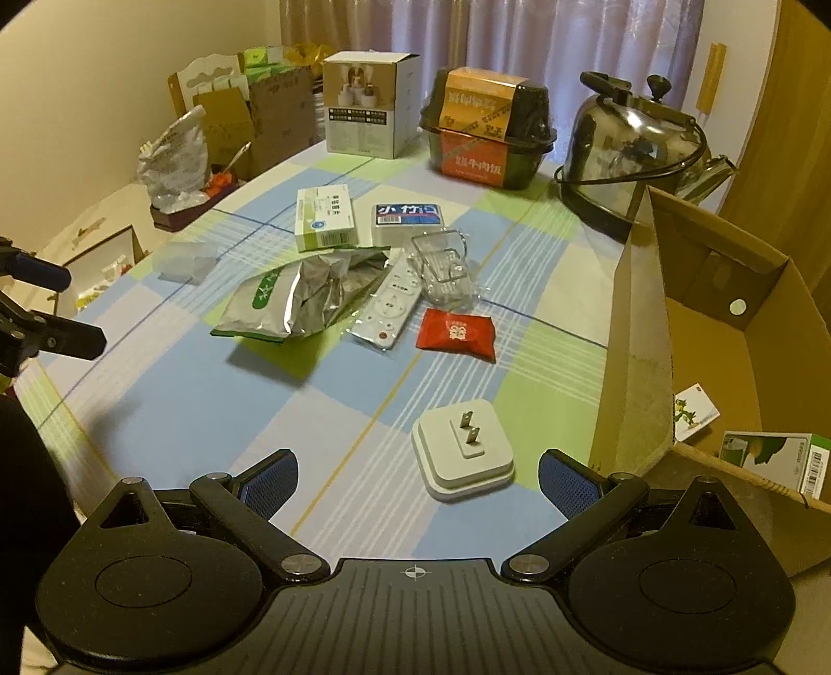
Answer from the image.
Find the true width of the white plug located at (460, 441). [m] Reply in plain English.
Best guess: 0.062 m.
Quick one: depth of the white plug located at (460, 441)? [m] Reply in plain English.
Roughly 0.252 m from the viewpoint.
